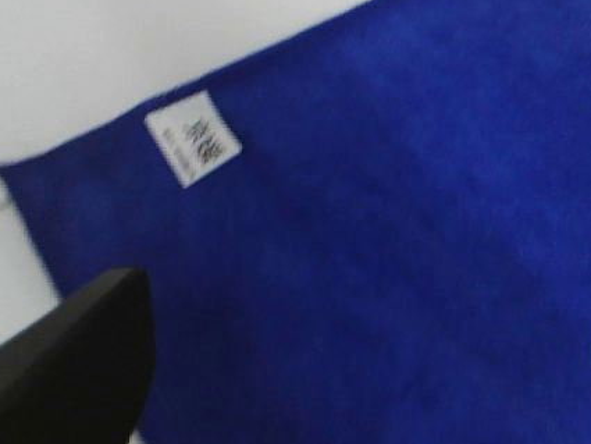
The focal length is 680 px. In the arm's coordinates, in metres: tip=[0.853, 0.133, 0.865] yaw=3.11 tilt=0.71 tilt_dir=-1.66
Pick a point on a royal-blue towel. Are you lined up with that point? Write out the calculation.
Royal-blue towel: pixel (590, 93)
Going straight down, the gripper lands at: (345, 347)
Gap right in the image ≈ 0.101 m
Gap up in the image ≈ 0.104 m
Image right, in the arm's axes = (cos(yaw), sin(yaw)) = (cos(3.11), sin(3.11)) = (-1.000, 0.032)
Image up, in the arm's axes = (-sin(yaw), cos(yaw)) = (-0.032, -1.000)
Move = gap right * image right + gap up * image up = 0.101 * (-1.000, 0.032) + 0.104 * (-0.032, -1.000) = (-0.104, -0.101) m
Target = tip + move = (0.853, 0.133) + (-0.104, -0.101) = (0.749, 0.032) m
Length of the move = sqrt((-0.104)^2 + (-0.101)^2) = 0.145 m
Lined up (within 0.02 m)? 0.145 >= 0.02, so no
